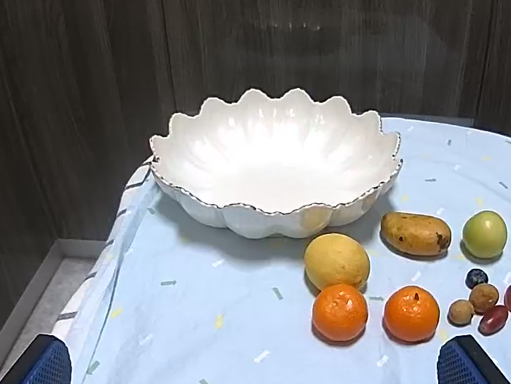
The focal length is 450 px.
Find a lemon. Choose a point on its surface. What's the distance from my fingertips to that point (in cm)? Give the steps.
Where the fingertips would meet: at (253, 328), depth ≈ 13.1 cm
Lemon: at (333, 260), depth ≈ 36.8 cm
Ahead = object depth - fingertip depth = 36.8 - 13.1 = 23.7 cm
Right of the fingertips ≈ 6.6 cm
Down from the fingertips ≈ 0.5 cm
Distance = sqrt(ahead^2 + right^2 + down^2) = sqrt(23.7^2 + 6.6^2 + 0.5^2) = 24.6 cm
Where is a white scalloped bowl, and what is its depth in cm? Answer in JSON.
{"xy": [289, 165], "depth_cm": 56.7}
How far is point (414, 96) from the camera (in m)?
0.77
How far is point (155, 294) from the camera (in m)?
0.40
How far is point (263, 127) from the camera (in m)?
0.60
